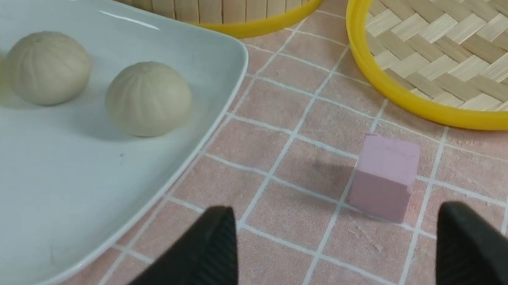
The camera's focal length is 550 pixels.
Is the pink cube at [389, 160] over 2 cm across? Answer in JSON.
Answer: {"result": true}
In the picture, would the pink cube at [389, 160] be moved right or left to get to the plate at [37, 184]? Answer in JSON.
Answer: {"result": "left"}
